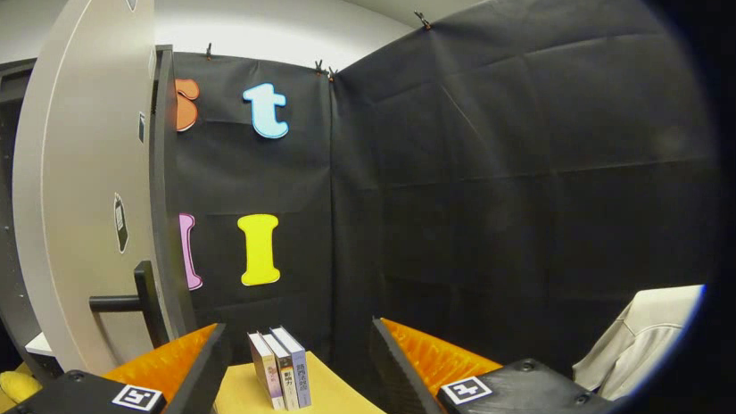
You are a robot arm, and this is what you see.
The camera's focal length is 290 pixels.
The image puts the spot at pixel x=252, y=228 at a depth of 89.9 centimetres.
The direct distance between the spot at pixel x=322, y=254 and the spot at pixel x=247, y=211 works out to 34.6 centimetres.
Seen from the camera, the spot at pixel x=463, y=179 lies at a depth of 74.4 centimetres.
